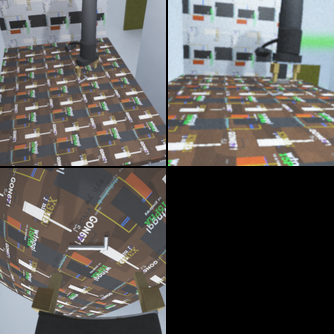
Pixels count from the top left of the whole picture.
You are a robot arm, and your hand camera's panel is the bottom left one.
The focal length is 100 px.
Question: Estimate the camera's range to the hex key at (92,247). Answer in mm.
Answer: Roughly 154 millimeters from the viewpoint.

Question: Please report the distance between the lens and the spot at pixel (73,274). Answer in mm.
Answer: It's 214 millimeters away.

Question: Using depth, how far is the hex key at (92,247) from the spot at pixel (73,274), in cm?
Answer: My estimate is 9.1 centimeters.

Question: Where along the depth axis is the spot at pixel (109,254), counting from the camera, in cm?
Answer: About 16.5 centimeters.

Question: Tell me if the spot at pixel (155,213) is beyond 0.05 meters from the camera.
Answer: Yes

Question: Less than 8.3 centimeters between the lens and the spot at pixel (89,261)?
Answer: No

